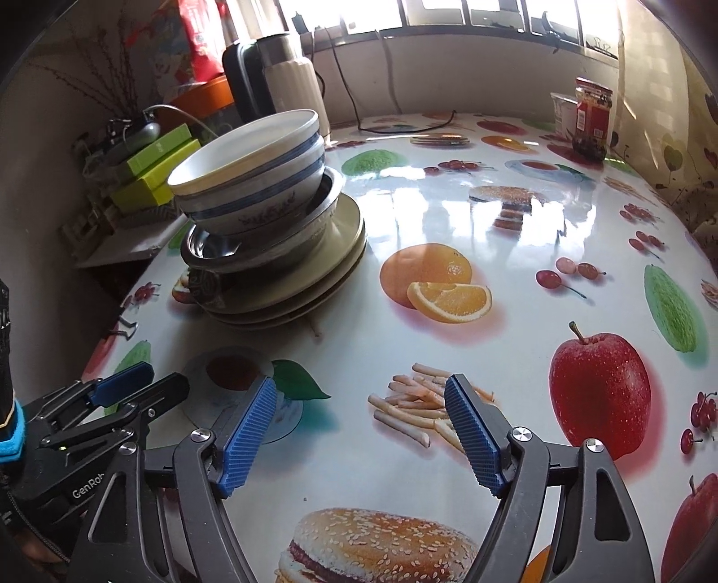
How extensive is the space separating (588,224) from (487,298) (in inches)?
6.21

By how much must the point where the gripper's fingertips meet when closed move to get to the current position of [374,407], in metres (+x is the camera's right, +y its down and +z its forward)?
(0.007, 0.017, 0.008)

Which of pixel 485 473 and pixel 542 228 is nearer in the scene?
pixel 485 473

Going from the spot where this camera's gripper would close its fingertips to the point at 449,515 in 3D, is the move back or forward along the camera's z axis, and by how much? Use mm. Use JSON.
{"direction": "back", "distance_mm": 35}

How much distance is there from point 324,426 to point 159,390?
0.102 meters

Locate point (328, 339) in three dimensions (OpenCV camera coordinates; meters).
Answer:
(-0.019, 0.022, 0.171)

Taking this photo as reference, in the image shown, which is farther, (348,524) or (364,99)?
(364,99)

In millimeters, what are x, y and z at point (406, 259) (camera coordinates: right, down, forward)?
(36, -34, 202)

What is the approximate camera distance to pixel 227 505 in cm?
11.1

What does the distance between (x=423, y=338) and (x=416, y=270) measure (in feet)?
0.185

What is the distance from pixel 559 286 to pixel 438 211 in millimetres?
126

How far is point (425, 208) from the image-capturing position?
0.788ft

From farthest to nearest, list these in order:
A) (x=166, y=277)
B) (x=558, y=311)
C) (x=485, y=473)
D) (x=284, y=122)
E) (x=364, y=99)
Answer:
(x=364, y=99) → (x=166, y=277) → (x=284, y=122) → (x=558, y=311) → (x=485, y=473)

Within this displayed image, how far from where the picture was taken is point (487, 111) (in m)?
0.464

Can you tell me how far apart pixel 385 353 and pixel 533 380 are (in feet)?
0.287

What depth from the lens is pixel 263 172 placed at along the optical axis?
0.420ft

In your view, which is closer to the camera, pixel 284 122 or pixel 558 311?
pixel 558 311

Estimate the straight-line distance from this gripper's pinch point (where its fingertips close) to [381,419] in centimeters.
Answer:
2.5

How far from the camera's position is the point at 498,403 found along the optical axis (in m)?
0.123

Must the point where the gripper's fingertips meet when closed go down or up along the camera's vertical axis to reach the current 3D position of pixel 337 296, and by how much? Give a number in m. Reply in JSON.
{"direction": "up", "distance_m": 0.042}

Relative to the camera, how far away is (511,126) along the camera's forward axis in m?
0.392

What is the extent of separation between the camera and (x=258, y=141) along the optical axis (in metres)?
0.185

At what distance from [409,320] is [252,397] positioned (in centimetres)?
10.5

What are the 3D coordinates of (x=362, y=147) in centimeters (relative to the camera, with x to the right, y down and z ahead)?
(0.6, -24.5, 38.2)

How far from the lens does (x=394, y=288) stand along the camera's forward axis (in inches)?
7.31

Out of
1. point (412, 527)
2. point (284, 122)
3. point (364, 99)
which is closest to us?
point (412, 527)

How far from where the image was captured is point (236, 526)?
0.103 m
